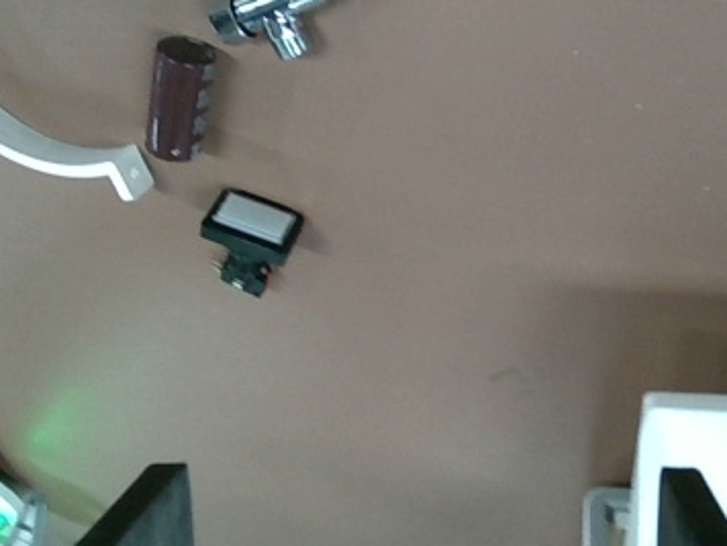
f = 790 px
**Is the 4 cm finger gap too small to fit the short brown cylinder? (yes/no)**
no

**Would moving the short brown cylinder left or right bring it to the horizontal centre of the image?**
right

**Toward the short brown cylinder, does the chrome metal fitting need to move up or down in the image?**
down

